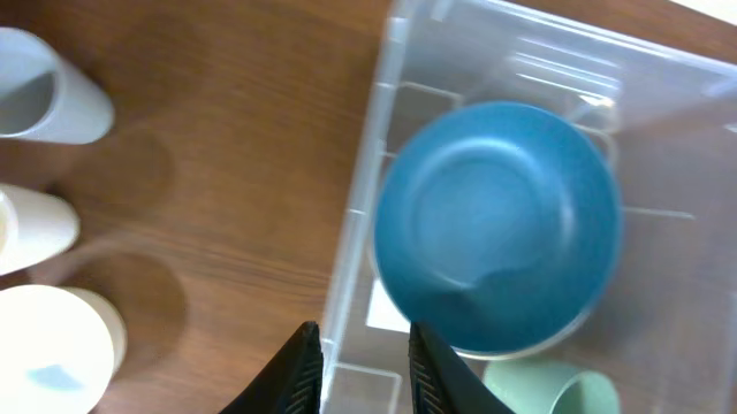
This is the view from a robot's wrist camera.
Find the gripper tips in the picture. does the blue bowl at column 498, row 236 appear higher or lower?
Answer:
Higher
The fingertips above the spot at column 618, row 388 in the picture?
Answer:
Yes
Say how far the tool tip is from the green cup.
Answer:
Around 29cm
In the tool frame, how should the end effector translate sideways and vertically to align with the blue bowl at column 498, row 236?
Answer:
Right by 12cm, down by 11cm
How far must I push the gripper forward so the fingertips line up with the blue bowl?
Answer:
Around 23cm
